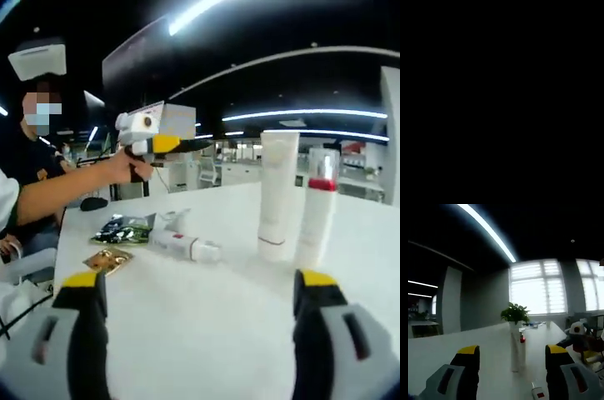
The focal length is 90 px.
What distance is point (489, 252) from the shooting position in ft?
7.566

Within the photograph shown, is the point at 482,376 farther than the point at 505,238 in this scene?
No

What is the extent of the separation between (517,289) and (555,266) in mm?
1481

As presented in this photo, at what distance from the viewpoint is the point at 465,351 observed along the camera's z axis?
7.9 cm

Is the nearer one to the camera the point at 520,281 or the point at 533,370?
the point at 533,370

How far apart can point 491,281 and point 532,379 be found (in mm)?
3036

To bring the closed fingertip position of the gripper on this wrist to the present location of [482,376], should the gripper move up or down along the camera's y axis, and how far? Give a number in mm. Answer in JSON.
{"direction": "down", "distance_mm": 184}

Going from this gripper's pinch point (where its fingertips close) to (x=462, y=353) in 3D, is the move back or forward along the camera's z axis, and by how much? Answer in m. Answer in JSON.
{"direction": "back", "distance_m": 0.045}

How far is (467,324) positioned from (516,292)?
7.523 feet

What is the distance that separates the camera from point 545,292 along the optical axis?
7.637 ft

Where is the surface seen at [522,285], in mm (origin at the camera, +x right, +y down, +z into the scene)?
(523, -505, 2632)

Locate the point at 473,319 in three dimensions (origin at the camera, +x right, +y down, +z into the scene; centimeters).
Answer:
(-125.5, 64.3, 307.9)

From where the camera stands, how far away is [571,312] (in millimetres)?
1890

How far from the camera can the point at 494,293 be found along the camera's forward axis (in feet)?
9.389

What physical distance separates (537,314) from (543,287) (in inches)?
32.10

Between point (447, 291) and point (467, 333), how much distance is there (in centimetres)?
209.5

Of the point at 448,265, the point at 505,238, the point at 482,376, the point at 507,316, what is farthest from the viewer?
the point at 448,265

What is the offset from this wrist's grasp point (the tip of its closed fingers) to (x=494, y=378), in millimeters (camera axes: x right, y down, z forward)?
(-44, 180, 69)

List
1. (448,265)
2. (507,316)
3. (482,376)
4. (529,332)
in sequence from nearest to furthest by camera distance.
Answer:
(482,376)
(529,332)
(507,316)
(448,265)

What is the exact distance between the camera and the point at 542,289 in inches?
93.53

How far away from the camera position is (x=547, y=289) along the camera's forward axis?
2.314 m

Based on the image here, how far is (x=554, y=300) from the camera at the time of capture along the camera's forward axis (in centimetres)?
220.1

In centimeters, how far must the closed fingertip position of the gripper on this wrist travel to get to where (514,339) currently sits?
11.5

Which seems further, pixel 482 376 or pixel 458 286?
pixel 458 286

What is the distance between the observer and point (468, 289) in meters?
3.362

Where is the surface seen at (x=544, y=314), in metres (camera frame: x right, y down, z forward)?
(1.090, 0.330, 2.237)

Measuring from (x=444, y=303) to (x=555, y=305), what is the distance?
3.280 meters
